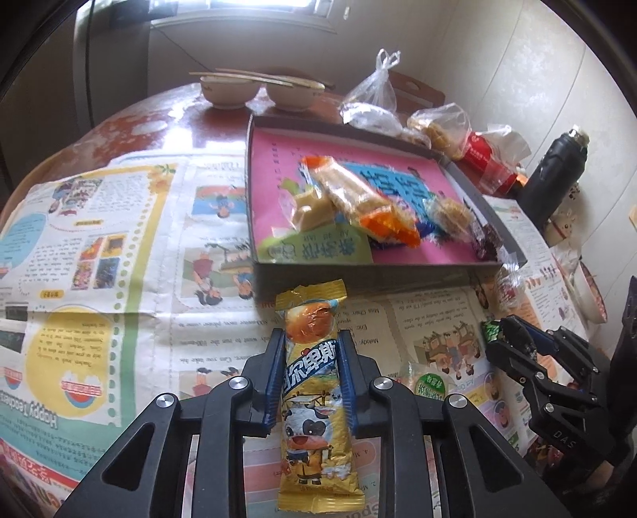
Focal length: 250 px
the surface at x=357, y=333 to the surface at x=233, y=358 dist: 3 inches
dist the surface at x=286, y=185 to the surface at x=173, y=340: 5 inches
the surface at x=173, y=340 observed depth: 5 inches
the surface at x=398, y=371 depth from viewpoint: 6 inches
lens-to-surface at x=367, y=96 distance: 17 inches
